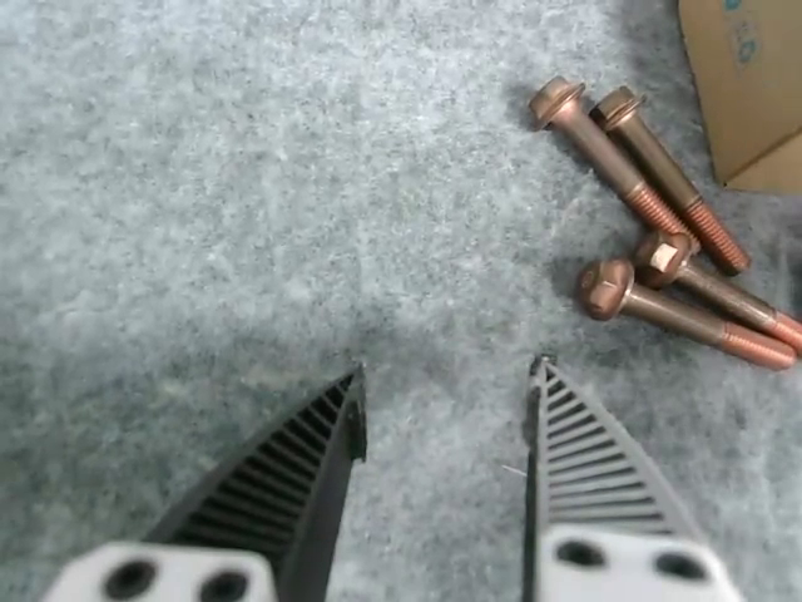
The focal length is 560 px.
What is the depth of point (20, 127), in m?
0.16
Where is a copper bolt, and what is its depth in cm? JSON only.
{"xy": [664, 262], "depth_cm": 17.6}
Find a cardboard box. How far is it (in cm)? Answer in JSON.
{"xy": [742, 43], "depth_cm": 19.7}
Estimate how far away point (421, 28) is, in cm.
20.7
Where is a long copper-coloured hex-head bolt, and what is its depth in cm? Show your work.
Location: (614, 113)
Edges: (607, 95), (749, 264)
Size in pixels = √((749 - 607)² + (264 - 95)²) = 221 px
Real size ≈ 7.4 cm
Depth = focal length · real size / size in pixels = 560 · 7.4 / 221 = 18.8 cm
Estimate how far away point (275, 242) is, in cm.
16.7
